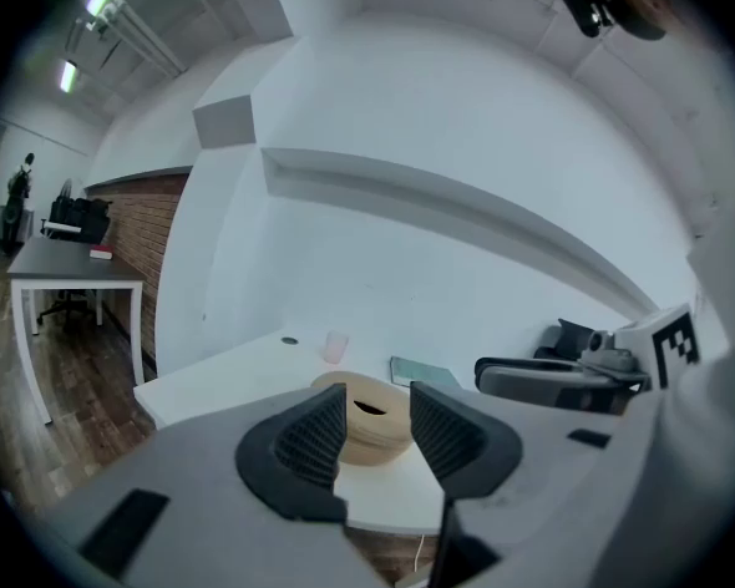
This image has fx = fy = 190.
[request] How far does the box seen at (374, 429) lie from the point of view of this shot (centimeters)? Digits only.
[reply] 26.3
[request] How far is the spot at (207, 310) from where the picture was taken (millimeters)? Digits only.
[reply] 627
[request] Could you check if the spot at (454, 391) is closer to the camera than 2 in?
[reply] No
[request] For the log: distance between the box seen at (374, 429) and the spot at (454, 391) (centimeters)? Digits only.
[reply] 23.8
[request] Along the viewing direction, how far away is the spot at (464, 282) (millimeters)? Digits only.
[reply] 699
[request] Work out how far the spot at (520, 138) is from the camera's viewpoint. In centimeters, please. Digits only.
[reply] 49.6
